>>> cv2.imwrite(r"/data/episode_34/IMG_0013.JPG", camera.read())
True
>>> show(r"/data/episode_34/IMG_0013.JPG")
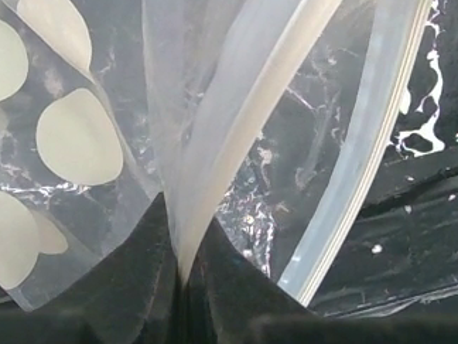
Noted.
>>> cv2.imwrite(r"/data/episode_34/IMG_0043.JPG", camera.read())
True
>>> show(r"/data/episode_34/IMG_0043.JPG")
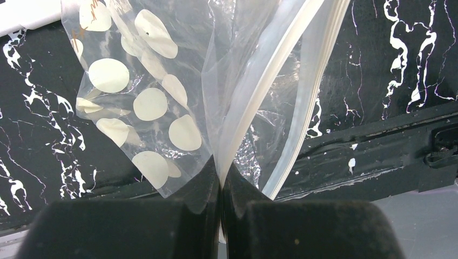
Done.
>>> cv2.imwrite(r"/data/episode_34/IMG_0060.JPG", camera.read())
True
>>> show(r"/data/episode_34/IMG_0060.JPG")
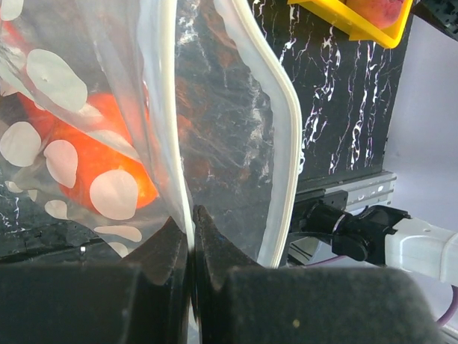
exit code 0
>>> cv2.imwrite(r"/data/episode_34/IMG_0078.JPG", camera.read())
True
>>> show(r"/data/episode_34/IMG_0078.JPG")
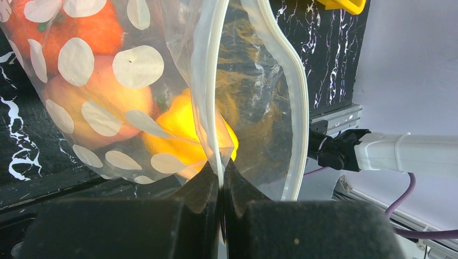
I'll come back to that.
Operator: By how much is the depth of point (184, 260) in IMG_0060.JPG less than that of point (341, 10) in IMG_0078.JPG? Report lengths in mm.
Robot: 431 mm
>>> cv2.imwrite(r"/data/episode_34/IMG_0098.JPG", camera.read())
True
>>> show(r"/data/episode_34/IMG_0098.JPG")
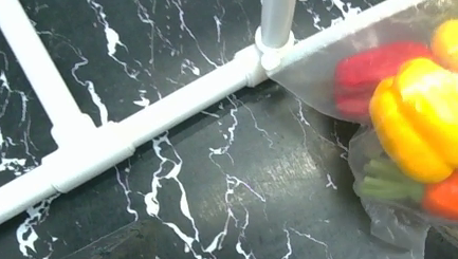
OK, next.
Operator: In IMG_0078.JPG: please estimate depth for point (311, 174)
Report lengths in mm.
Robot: Approximately 649 mm
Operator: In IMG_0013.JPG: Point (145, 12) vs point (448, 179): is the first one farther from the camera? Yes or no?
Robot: No
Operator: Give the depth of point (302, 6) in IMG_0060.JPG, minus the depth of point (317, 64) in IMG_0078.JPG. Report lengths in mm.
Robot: -82 mm
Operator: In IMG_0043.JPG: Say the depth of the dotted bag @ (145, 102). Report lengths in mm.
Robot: Approximately 285 mm
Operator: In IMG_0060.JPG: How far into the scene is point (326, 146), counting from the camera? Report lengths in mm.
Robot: Approximately 565 mm
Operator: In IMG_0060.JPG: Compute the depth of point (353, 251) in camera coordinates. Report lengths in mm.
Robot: Approximately 485 mm
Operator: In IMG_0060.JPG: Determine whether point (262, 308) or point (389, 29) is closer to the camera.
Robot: Point (262, 308)
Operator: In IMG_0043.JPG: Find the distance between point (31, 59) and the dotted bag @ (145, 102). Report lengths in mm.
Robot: Approximately 143 mm
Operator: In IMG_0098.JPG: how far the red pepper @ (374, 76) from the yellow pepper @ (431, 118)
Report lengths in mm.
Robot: Approximately 71 mm
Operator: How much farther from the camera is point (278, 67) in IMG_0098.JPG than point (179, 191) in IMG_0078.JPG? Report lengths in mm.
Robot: 323 mm
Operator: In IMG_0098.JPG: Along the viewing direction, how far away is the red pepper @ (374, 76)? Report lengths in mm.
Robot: Approximately 358 mm
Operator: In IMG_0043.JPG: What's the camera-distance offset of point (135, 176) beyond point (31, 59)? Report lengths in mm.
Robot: Approximately 68 mm
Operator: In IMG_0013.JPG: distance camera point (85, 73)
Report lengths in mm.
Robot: Approximately 287 mm
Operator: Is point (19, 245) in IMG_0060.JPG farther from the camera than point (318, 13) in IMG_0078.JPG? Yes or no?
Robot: No
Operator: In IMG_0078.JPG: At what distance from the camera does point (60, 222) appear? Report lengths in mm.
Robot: Approximately 31 mm
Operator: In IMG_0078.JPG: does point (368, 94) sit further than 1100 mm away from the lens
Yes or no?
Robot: No
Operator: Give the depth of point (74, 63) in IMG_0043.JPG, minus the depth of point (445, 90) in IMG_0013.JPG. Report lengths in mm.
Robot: -52 mm
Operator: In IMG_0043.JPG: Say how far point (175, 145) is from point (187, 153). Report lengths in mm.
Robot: Approximately 20 mm
